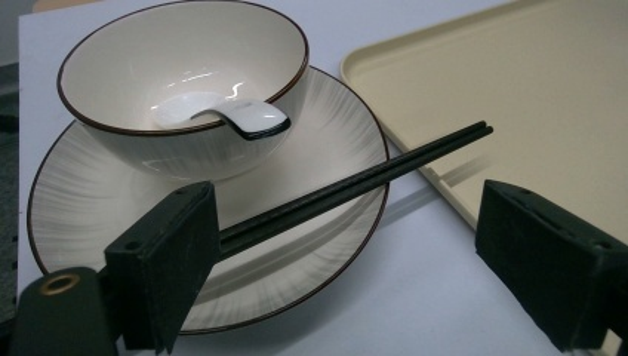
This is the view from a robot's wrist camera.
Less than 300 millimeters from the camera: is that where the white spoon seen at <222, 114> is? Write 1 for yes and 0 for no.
1

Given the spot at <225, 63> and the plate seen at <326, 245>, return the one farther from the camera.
The spot at <225, 63>, I'd say.

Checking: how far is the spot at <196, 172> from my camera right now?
Somewhere near 146 millimeters.

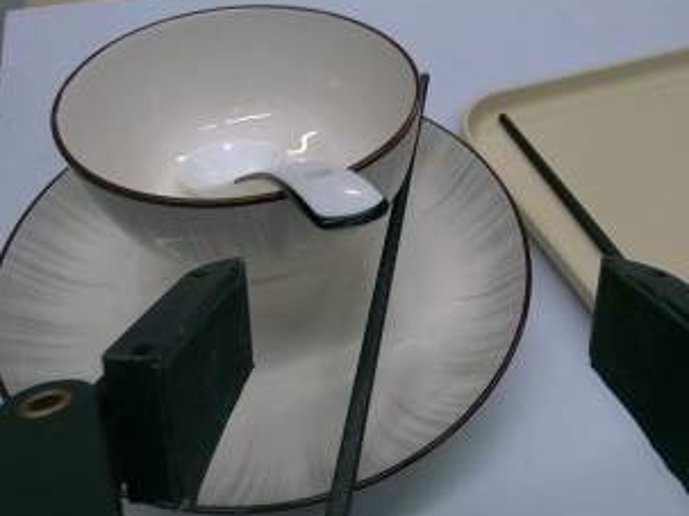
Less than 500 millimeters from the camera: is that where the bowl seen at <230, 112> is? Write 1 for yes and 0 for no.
1

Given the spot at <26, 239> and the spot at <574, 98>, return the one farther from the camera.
The spot at <574, 98>, I'd say.

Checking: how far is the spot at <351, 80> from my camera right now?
Somewhere near 198 millimeters.

